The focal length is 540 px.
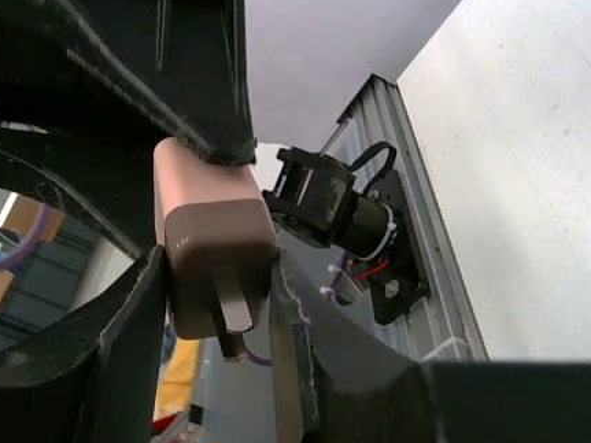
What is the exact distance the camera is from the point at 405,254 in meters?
0.551

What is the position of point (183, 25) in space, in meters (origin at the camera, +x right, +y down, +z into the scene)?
(-0.036, -0.063, 0.167)

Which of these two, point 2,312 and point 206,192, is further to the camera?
point 2,312

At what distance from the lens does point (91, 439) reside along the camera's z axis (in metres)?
0.066

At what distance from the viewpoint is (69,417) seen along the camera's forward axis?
0.058 meters

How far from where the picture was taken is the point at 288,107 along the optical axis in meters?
0.847

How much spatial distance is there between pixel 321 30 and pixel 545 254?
0.490 m

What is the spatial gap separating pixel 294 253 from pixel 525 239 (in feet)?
1.428

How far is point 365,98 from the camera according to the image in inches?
32.83

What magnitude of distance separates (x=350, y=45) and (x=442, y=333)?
0.475m

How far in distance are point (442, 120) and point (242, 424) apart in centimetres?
46.7

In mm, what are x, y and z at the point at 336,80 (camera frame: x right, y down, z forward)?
(62, -216, 822)

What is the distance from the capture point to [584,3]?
48.7 cm

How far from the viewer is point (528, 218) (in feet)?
1.437

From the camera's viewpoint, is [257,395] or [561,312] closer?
[561,312]

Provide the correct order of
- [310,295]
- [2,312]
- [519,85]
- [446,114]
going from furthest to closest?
[2,312], [446,114], [519,85], [310,295]

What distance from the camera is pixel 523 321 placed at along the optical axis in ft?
1.318

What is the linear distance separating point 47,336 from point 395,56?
78.8cm

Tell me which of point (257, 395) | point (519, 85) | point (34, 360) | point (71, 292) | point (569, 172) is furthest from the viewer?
point (71, 292)

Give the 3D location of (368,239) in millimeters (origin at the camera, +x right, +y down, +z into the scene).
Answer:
(73, 18, 565)

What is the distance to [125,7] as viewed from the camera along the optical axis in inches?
6.48

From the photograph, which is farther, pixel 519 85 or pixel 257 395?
pixel 257 395

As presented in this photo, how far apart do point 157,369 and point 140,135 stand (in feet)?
0.398
